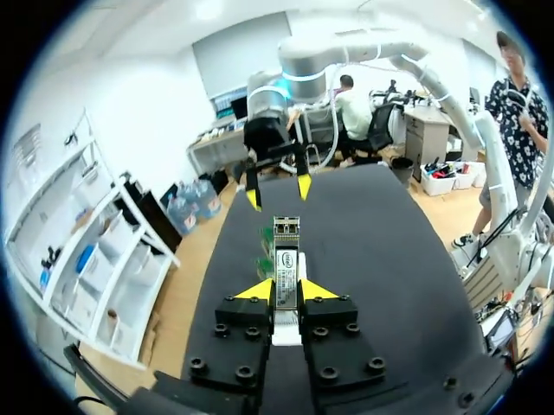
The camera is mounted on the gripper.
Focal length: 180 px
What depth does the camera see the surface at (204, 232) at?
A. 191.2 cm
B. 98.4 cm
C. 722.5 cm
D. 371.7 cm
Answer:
A
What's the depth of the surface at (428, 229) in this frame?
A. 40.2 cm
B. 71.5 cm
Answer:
A
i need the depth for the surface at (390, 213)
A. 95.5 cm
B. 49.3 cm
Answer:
B
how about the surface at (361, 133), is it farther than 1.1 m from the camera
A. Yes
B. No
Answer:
A
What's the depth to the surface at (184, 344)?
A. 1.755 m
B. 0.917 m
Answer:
B
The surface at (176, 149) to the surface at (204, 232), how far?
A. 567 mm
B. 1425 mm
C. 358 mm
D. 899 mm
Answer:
B
